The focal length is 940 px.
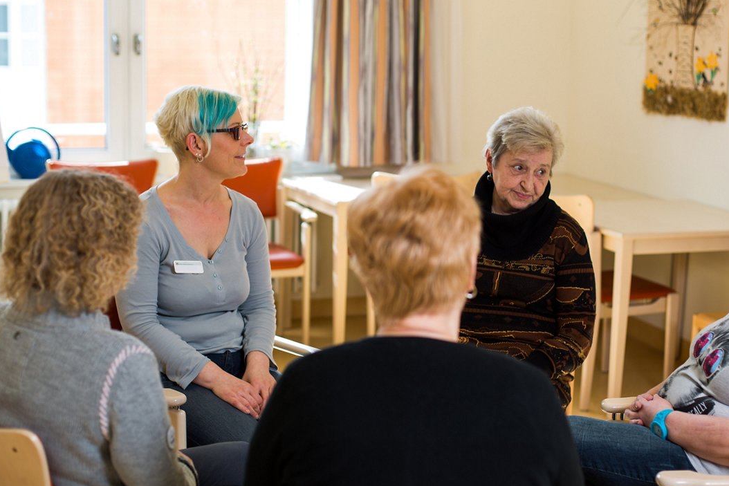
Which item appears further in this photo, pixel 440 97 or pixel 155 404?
pixel 440 97

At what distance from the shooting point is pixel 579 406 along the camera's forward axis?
3817mm

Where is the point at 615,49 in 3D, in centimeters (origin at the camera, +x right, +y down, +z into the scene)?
(131, -101, 486)

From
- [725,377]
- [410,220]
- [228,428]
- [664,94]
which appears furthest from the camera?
[664,94]

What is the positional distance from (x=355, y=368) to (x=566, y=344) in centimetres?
120

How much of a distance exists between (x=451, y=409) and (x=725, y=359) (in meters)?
0.92

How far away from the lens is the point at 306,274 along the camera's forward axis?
4.49 meters

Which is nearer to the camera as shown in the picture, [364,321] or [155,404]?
[155,404]

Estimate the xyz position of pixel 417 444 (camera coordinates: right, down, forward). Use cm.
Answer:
(7, 26, 120)

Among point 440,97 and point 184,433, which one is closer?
point 184,433

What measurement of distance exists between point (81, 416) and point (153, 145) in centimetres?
368

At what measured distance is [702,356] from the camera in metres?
1.98

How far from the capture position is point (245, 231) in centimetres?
247

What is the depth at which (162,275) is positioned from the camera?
2324 millimetres

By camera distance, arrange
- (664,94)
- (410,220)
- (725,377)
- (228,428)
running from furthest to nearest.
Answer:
1. (664,94)
2. (228,428)
3. (725,377)
4. (410,220)

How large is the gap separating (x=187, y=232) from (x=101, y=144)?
280 cm

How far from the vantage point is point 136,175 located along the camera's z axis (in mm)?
4391

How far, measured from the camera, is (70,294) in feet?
4.74

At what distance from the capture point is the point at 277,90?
5.11m

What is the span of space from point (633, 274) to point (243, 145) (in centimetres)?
288

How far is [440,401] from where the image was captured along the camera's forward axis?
122cm

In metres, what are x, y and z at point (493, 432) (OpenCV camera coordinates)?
(0.17, 0.25, 1.21)

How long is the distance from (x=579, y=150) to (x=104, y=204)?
415cm
